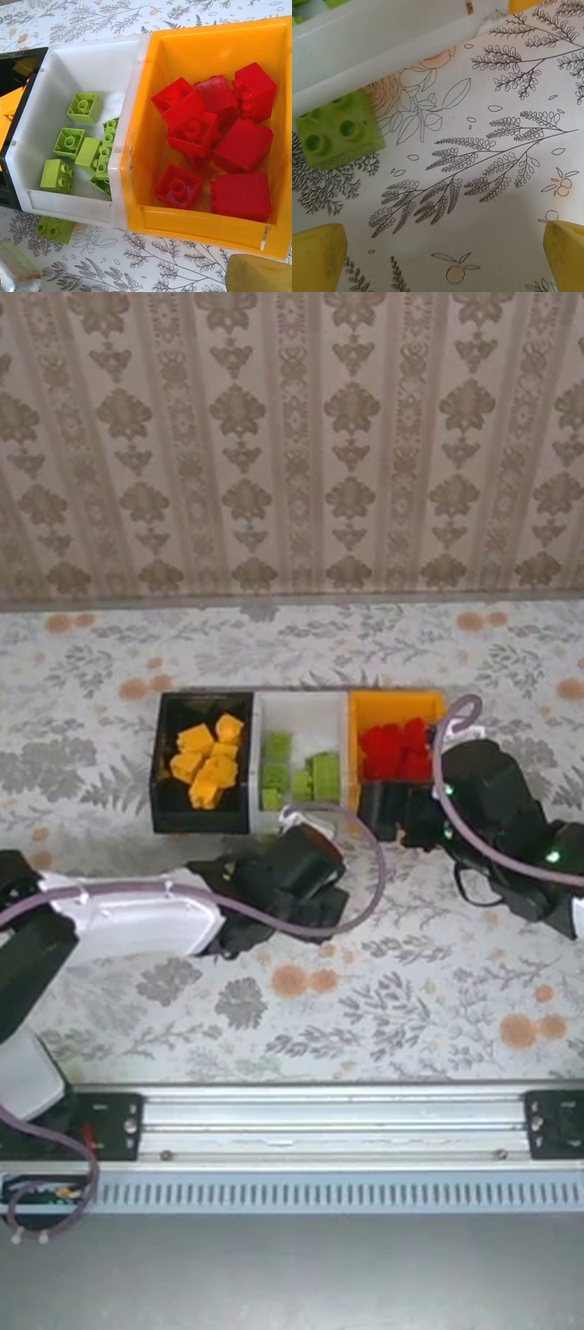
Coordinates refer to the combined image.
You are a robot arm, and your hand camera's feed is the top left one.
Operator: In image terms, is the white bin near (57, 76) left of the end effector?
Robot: yes
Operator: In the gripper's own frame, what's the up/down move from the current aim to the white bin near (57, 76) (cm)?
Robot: up: 2.5
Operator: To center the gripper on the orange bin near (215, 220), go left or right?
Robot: right
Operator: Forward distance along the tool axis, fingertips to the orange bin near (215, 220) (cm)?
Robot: 10.0
